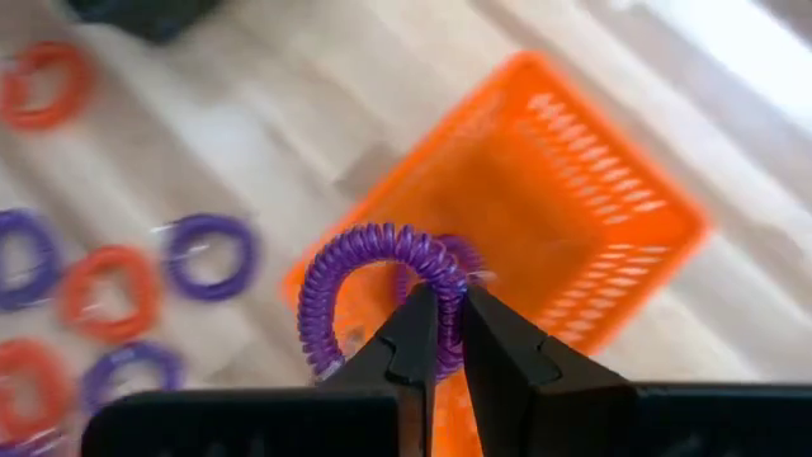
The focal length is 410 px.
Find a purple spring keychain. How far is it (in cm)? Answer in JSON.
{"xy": [198, 226], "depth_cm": 23.4}
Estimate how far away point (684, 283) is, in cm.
22.7
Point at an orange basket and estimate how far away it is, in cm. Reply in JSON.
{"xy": [528, 179], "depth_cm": 23.2}
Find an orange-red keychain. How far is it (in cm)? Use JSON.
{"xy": [29, 359], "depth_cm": 22.9}
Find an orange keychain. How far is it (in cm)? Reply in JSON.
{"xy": [114, 331], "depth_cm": 22.8}
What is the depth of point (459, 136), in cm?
19.9
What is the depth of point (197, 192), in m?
0.239
